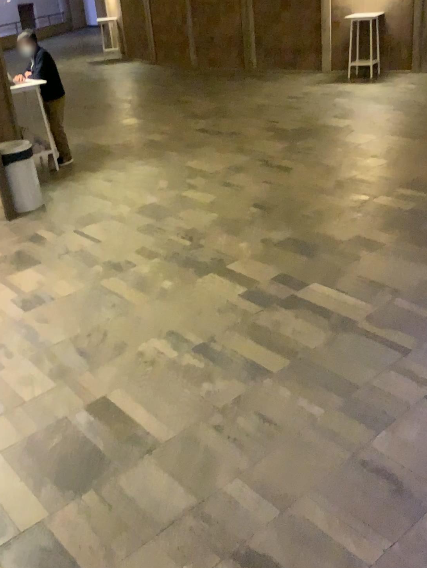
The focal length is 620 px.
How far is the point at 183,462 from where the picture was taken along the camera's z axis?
10.6ft

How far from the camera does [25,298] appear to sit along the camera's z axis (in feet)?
16.2

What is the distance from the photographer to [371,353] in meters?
3.92

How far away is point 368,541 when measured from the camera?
108 inches

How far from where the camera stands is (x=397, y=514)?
285 centimetres

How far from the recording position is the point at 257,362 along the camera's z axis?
13.0 feet

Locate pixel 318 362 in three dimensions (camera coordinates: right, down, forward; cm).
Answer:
(65, 48, 389)

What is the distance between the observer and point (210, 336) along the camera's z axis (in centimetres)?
427

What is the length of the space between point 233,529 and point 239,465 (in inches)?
15.1

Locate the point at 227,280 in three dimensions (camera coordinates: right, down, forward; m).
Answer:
(0.11, -0.03, 4.94)

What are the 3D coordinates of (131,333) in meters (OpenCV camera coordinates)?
(-0.58, 0.34, 4.39)

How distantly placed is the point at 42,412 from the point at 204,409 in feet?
3.09

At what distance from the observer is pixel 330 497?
2.96m

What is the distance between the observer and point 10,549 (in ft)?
9.31
